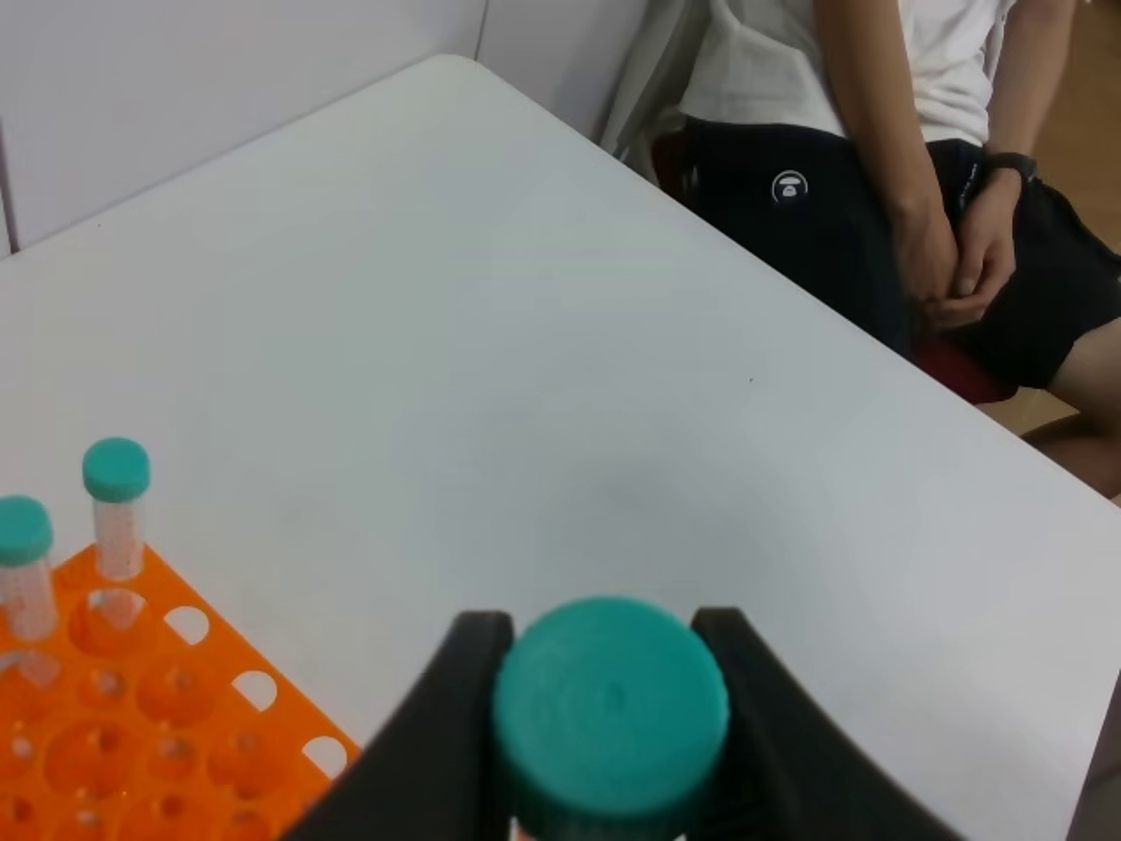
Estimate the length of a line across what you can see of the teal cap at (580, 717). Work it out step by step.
Real size ≈ 2.1 cm
Opposite edges: (494, 716), (727, 721)
Size in the image = √((727 − 494)² + (721 − 716)²) = 233 px
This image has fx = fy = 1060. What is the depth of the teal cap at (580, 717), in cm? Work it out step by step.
Distance from the camera = focal length × real size / size in the image = 1060 × 2.1 / 233 = 9.6 cm
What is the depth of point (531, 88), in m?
0.821
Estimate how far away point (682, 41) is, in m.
0.936
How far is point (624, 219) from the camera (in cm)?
64.4
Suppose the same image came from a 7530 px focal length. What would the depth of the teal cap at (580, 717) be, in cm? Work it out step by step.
Distance from the camera = focal length × real size / size in the image = 7530 × 2.1 / 233 = 67.9 cm
